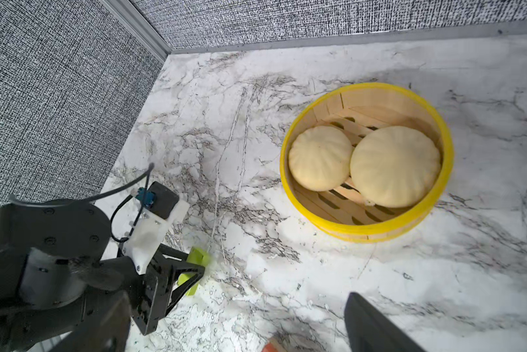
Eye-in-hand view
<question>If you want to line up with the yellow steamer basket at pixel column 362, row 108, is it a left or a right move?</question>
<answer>Right.</answer>
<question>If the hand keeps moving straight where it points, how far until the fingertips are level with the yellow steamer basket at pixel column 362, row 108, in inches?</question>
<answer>8.9 in.</answer>
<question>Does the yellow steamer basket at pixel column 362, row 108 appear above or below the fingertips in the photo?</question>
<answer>Above.</answer>
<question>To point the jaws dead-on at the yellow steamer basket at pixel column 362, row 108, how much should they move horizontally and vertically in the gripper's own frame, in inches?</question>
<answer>6.4 in to the right, 1.4 in up.</answer>
